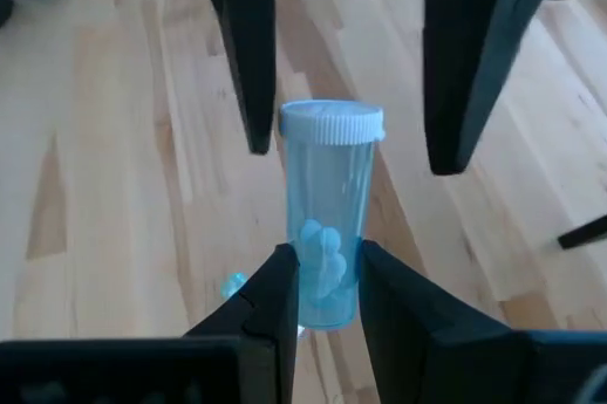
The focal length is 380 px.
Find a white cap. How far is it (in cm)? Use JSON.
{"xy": [321, 122], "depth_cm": 8.7}
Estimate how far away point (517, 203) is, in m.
0.32
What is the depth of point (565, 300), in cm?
28.8
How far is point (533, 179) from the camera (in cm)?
33.0
